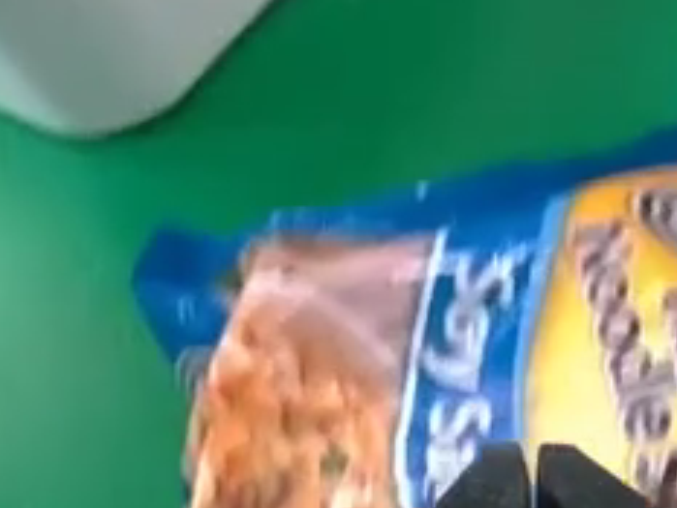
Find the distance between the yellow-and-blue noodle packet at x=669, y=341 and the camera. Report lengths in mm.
It's 124 mm away.

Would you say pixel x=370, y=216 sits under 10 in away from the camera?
Yes.

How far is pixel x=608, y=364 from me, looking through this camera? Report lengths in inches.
It's roughly 4.9 in from the lens.

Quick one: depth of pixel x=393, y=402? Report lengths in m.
0.133 m, roughly.

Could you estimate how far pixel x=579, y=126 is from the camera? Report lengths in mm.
It's 209 mm away.

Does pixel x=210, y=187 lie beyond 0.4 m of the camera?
No.

